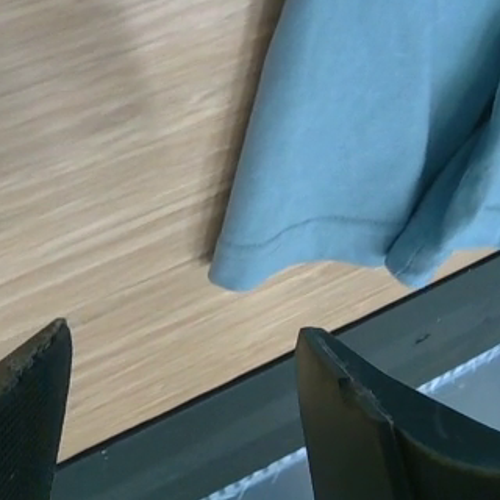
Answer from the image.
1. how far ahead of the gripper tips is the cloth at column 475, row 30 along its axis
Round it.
13 cm
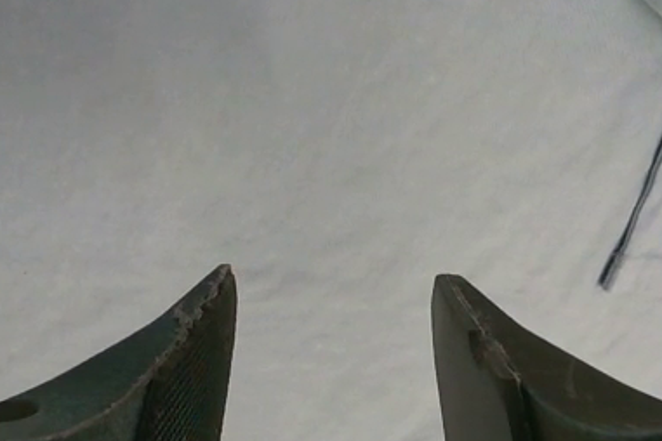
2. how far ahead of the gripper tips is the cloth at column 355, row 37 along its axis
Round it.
10 cm
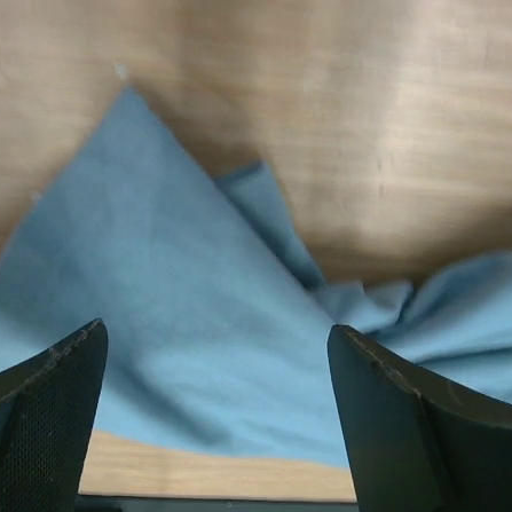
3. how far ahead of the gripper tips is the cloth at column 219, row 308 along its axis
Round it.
2 cm
